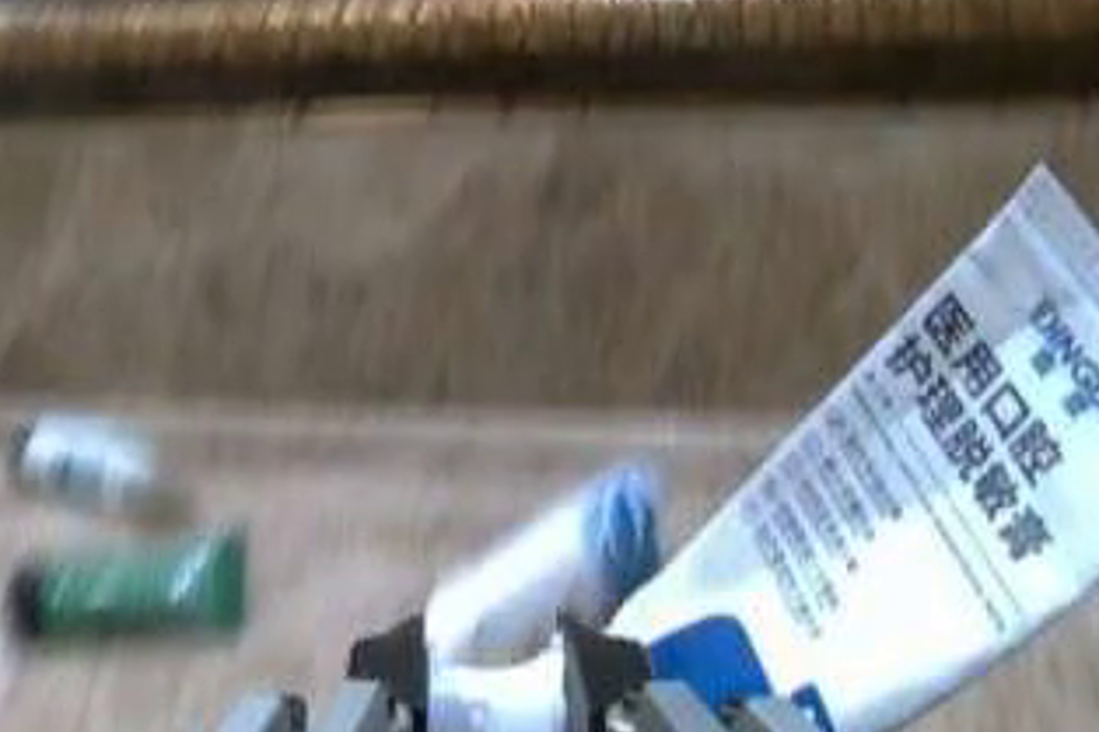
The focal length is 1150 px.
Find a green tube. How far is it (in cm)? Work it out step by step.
Pixel: (183, 583)
Endpoints: (10, 595), (244, 580)
Span in the image = √((244 - 10)² + (595 - 580)²) = 234 px
Physical span ≈ 9.8 cm
Distance = focal length × physical span / span in the image = 1150 × 9.8 / 234 = 48.2 cm
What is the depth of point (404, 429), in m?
0.619
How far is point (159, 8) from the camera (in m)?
0.594
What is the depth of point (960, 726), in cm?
41.5
